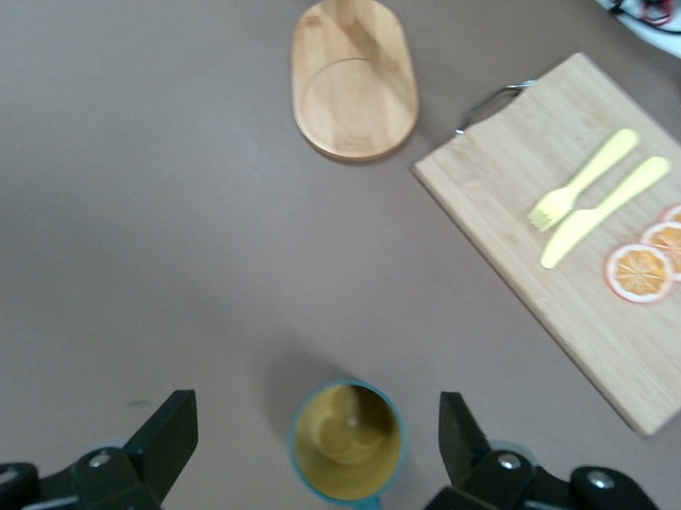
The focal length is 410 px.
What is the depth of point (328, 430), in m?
0.36
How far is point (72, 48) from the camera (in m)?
0.49
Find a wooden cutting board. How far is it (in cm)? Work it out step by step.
Position in the image: (355, 98)
Opposite edges: (292, 80), (414, 80)
Apparent span = 414 − 292 = 122 px
Actual span ≈ 13.9 cm
Distance = focal length × actual span / apparent span = 410 × 13.9 / 122 = 46.7 cm
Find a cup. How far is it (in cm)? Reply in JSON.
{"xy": [348, 435], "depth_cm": 35.8}
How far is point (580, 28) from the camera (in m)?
0.49
